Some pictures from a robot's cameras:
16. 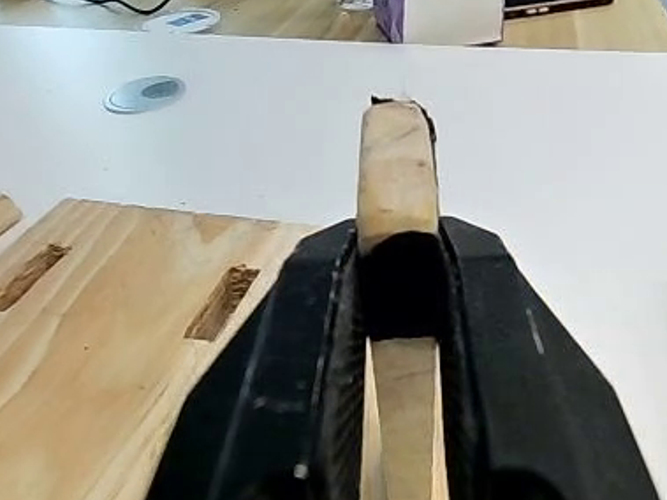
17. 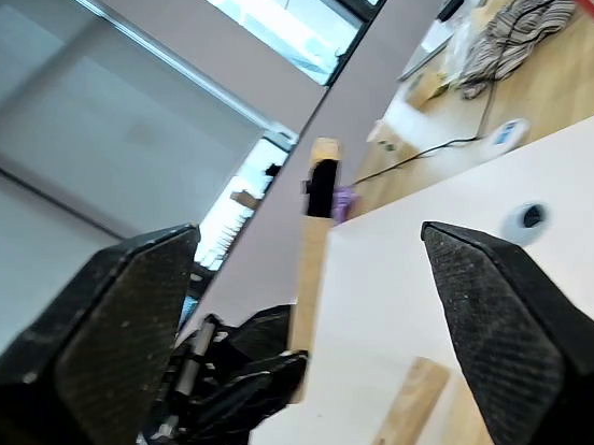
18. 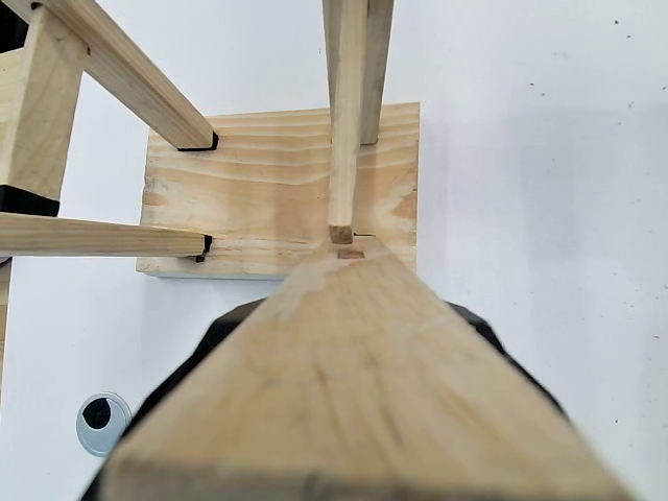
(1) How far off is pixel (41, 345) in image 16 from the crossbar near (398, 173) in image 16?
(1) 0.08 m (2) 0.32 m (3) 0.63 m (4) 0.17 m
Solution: 4
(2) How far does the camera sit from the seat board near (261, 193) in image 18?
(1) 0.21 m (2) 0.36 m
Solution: 1
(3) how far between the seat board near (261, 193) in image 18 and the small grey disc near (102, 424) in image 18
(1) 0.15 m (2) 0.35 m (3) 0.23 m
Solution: 3
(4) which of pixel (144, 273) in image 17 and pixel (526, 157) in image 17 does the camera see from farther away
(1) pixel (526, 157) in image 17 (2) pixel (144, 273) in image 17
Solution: 1
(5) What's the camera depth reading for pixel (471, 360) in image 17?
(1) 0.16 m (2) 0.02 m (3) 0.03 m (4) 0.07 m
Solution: 4
